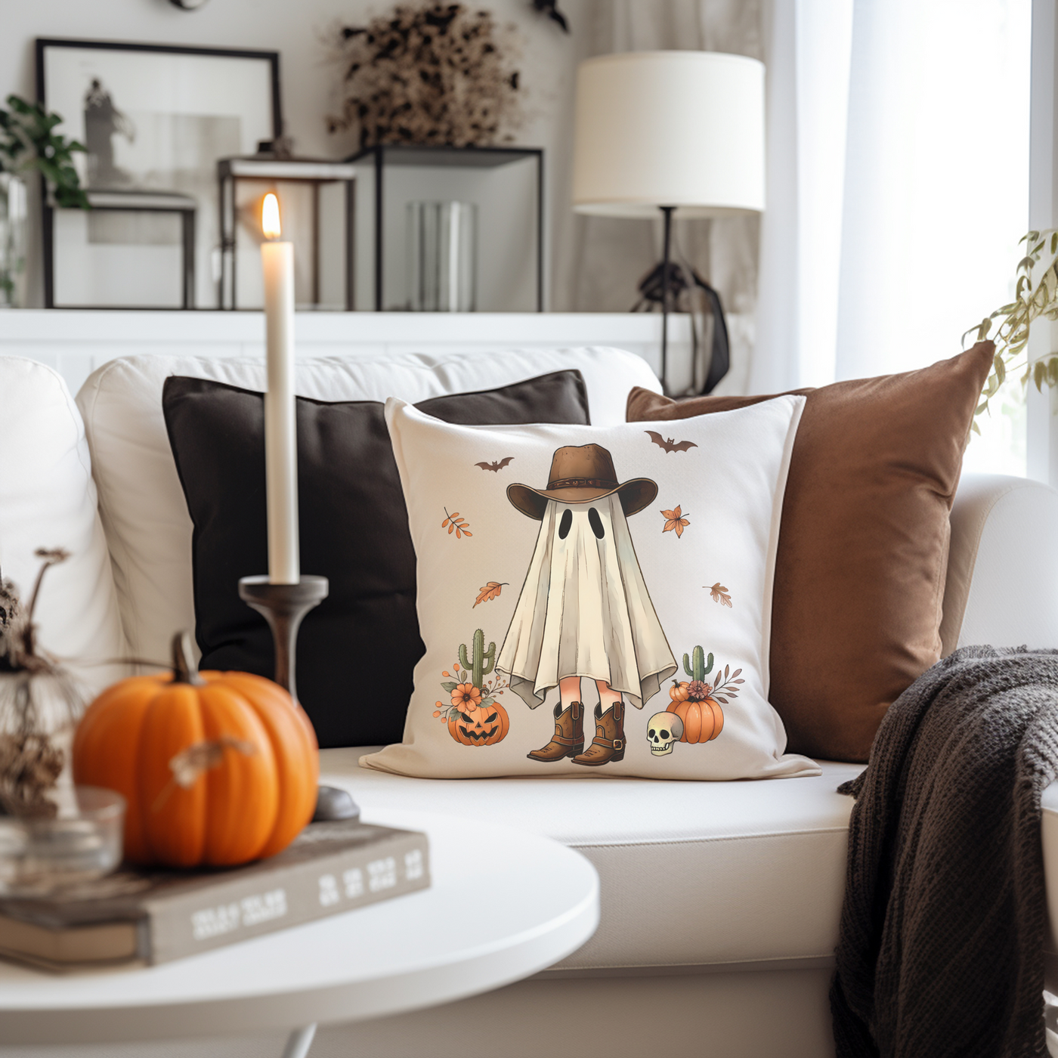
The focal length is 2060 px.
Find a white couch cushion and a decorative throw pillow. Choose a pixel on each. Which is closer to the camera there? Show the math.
White couch cushion: pixel (153, 467), depth ~ 253.2 cm
Decorative throw pillow: pixel (592, 597), depth ~ 224.6 cm
Comparison: 224.6 < 253.2
Answer: decorative throw pillow
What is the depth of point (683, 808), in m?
2.151
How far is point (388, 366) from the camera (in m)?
2.658
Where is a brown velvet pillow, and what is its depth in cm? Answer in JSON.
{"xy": [858, 542], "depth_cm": 236.7}
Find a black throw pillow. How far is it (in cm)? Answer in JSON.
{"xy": [330, 536], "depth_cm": 238.9}
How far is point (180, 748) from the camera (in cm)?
160.6
